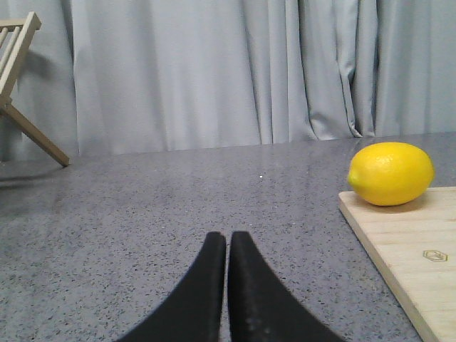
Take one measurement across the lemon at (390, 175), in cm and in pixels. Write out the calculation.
True size: about 6.4 cm
Opposite edges: (390, 142), (390, 204)
Size in the image = 204 - 142 = 62 px
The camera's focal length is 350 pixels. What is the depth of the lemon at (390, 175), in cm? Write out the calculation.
Depth = focal length * true size / size in the image = 350 * 6.4 / 62 = 36.1 cm
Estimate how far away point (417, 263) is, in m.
0.267
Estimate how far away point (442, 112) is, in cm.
73.6
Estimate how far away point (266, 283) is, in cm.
8.2
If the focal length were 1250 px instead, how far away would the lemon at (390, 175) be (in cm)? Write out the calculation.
Depth = focal length * true size / size in the image = 1250 * 6.4 / 62 = 129.0 cm
